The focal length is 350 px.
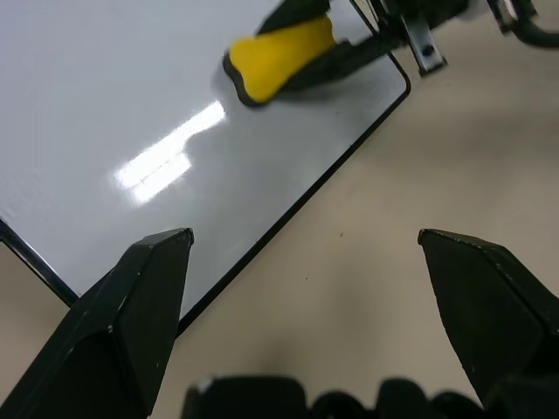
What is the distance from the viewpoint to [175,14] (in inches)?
7.64

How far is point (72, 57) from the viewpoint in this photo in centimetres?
16.2

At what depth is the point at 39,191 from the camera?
14.3 centimetres

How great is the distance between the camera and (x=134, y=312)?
64 mm

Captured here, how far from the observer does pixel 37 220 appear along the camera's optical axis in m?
0.140

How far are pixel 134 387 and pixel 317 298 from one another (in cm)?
12.5

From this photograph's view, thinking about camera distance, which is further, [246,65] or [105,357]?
[246,65]

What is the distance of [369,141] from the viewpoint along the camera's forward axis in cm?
24.3

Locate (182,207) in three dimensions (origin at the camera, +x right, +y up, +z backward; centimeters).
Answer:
(-4.8, 0.2, -17.0)

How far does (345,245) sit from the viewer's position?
0.201m

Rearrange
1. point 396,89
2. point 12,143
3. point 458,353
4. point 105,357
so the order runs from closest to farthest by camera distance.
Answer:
point 105,357 < point 458,353 < point 12,143 < point 396,89

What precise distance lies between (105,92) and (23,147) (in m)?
0.044

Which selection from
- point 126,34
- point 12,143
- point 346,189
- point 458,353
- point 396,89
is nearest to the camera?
point 458,353

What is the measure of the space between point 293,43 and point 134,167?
0.111m

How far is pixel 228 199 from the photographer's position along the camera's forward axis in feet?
0.601

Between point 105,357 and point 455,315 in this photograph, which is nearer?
point 105,357

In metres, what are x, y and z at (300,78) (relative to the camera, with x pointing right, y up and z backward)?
(0.011, 0.074, -0.190)

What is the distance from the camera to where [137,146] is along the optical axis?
0.166 m

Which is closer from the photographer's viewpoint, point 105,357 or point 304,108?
point 105,357

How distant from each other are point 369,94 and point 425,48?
0.255 ft

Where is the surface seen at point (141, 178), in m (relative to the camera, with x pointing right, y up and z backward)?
(-0.066, 0.016, -0.164)

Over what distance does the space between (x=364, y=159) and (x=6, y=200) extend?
0.198 metres
